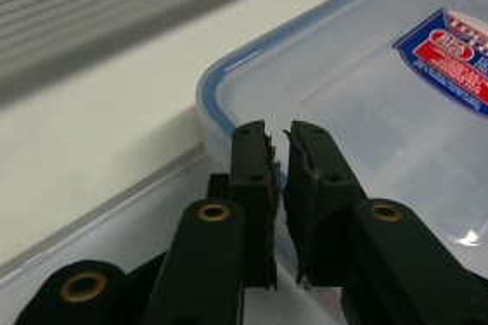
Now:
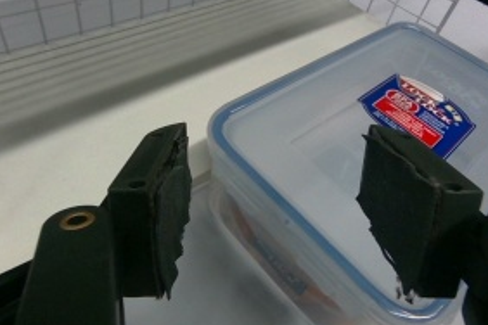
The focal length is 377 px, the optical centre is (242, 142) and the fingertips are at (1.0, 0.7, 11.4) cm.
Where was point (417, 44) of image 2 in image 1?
out of view
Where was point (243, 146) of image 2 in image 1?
[240, 111]
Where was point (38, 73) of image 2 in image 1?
[2, 28]
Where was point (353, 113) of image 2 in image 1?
[383, 62]
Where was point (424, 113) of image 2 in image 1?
[481, 60]
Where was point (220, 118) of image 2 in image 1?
[212, 78]
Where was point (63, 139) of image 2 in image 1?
[32, 108]
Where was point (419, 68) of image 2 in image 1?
out of view
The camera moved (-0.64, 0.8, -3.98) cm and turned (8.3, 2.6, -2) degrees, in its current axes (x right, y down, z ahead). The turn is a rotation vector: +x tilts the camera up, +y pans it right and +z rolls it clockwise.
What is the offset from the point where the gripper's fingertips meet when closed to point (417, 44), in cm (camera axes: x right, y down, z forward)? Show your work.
Same point in image 1: out of view, so can't triangulate
Estimated depth ≈ 24.7 cm
Right of the camera ≈ 11.6 cm
Down from the camera ≈ -6.5 cm
Offset = (right, down, depth) − fingertips = (11.6, -6.5, 24.7) − (1.0, 0.7, 11.4) = (10.6, -7.2, 13.3) cm
Is that point where the fingertips would close? no
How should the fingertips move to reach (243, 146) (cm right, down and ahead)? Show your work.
Same point in image 1: (240, 111)
Lens distortion: small
With the camera's turn undone = (240, 111) rotated by (-8.3, -2.6, 2) degrees = (223, 165)
Disparity in x = 223 − 243 = -20 px
Pixels from centre = 223 − 242 = -19 px
Depth = (focal length × move right − pixels from centre × move ahead) ÷ disparity = (377 × (-0.64) − (-19) × (-3.98)) ÷ (-20) = (-241.28 − 75.62) ÷ (-20) = -316.9 ÷ (-20) = 15.8 cm
Right of the camera = (x − centre x) × depth ÷ focal length = (243 − 242) × 15.8 ÷ 377 = 0.0 cm
Down from the camera = (y − centre y) × depth ÷ focal length = (146 − 142) × 15.8 ÷ 377 = 0.2 cm
Offset = (right, down, depth) − fingertips = (0.0, 0.2, 15.8) − (1.0, 0.7, 11.4) = (-1.0, -0.5, 4.4) cm
Is that point where the fingertips would close? no
